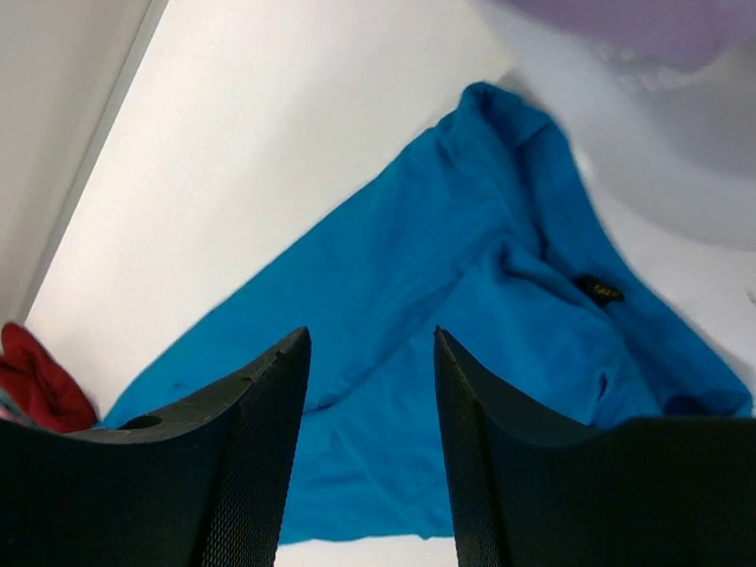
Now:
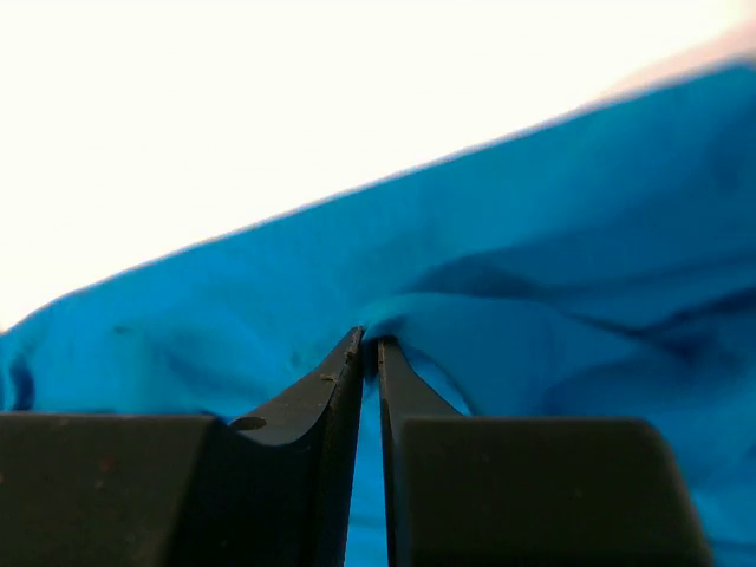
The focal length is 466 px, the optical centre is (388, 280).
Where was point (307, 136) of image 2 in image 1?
[260, 221]
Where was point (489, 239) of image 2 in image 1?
[360, 254]
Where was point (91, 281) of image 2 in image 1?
[155, 357]
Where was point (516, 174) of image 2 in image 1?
[363, 212]
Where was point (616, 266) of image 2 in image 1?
[423, 250]
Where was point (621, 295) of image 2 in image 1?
[433, 267]
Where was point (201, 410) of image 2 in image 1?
hidden
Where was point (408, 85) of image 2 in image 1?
[303, 178]
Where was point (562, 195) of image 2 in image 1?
[384, 217]
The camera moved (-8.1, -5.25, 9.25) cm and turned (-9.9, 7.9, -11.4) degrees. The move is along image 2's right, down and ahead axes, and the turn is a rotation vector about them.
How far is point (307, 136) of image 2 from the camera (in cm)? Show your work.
Same point in image 1: (260, 221)
Lens distortion: small
Corrected for the turn = (260, 221) rotated by (9.9, -7.9, 11.4) degrees = (205, 98)
Disparity in x = 205 − 307 = -102 px
Pixels from centre = 205 − 388 = -183 px
Depth = (focal length × move right − pixels from centre × move ahead) ÷ disparity = (466 × (-8.1) − (-183) × 9.25) ÷ (-102) = (-3774.6 − (-1692.75)) ÷ (-102) = -2081.85 ÷ (-102) = 20.4 cm
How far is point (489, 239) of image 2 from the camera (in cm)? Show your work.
Same point in image 1: (360, 254)
Lens distortion: small
Corrected for the turn = (360, 254) rotated by (9.9, -7.9, 11.4) degrees = (307, 159)
Disparity in x = 307 − 489 = -182 px
Pixels from centre = 307 − 388 = -81 px
Depth = (focal length × move right − pixels from centre × move ahead) ÷ disparity = (466 × (-8.1) − (-81) × 9.25) ÷ (-182) = (-3774.6 − (-749.25)) ÷ (-182) = -3025.35 ÷ (-182) = 16.6 cm
